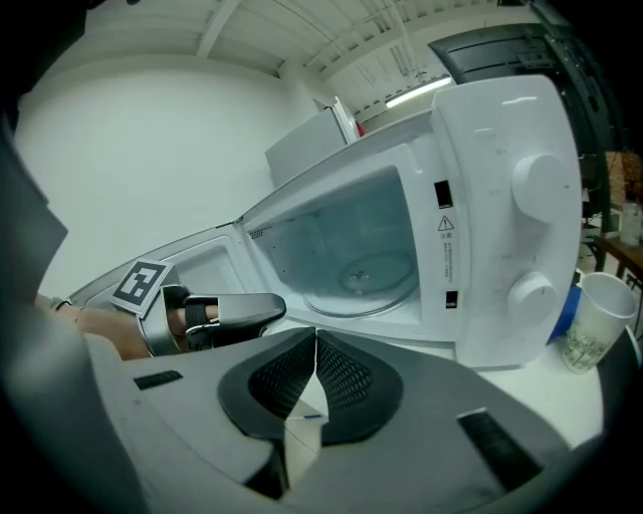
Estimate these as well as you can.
Query: Find the depth of the point at (419, 244).
Result: Depth: 12.7 cm.
Query: Which is farther away in this picture, the point at (431, 275) or the point at (337, 306)?
Result: Farther: the point at (337, 306)
Query: Estimate how far from the lens the point at (426, 322) is.
Result: Estimated at 14.6 cm.
Query: Could you estimate how far the point at (335, 161) is from the camera?
Result: It's about 14.1 cm away.
Query: If I'm looking through this camera, how far away is the point at (436, 187)?
Result: It's about 10.0 cm away.
Query: Is the point at (382, 156) in excess of 20 cm from the lens? Reply YES or NO.
Result: NO
Query: Measure how far the point at (431, 275) and the point at (419, 244) are from each other.
Result: roughly 3.4 cm
